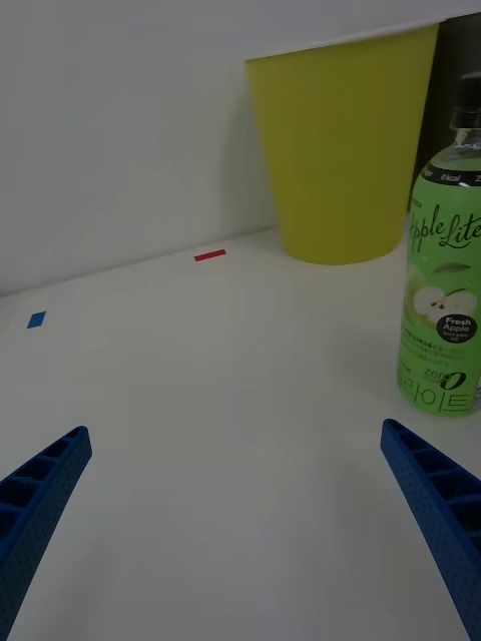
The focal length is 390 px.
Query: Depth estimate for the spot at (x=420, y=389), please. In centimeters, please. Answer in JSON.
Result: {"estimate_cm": 27.1}
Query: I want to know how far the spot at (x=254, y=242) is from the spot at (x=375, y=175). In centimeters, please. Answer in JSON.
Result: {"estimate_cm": 21.3}
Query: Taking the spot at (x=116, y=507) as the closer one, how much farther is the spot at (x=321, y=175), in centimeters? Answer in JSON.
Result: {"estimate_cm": 16.4}
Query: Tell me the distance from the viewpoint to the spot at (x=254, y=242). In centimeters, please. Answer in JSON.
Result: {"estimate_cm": 58.5}
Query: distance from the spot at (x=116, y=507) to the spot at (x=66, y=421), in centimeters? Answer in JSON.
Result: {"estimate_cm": 11.4}
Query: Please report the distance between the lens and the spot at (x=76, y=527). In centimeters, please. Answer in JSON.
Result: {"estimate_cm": 25.0}
